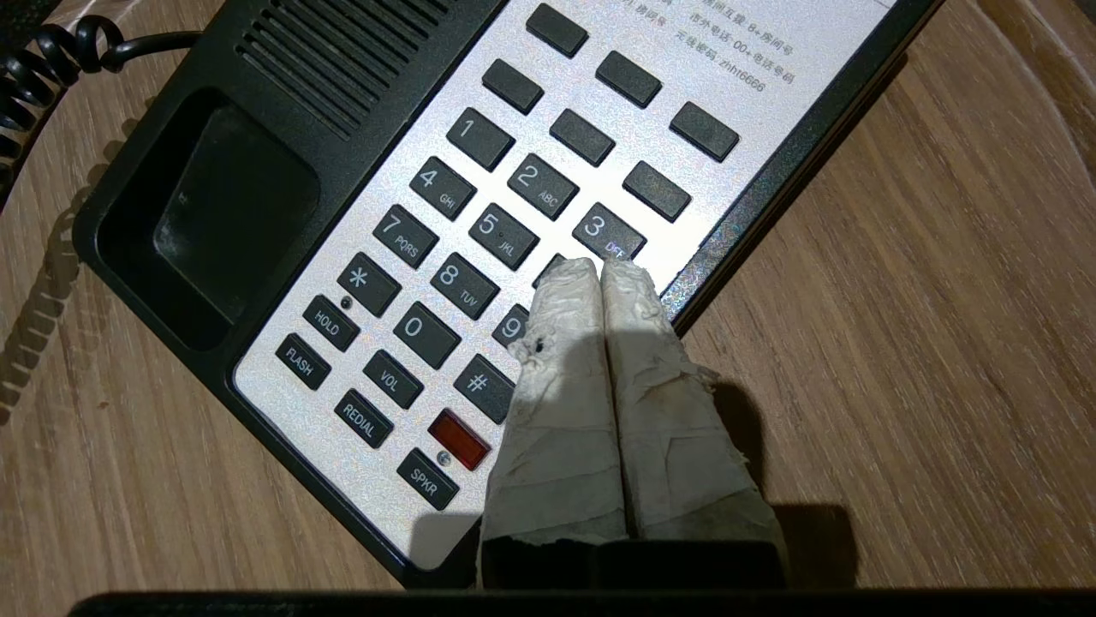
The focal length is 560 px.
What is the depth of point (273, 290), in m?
0.143
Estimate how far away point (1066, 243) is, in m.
0.156
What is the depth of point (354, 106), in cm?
14.3
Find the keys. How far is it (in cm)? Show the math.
Pixel: (505, 235)
Edge pixels: (479, 217), (527, 255)
Size in pixels = √((527 − 479)² + (255 − 217)²) = 61 px
Physical size ≈ 1.5 cm
Depth = focal length × physical size ÷ size in pixels = 560 × 1.5 ÷ 61 = 13.8 cm
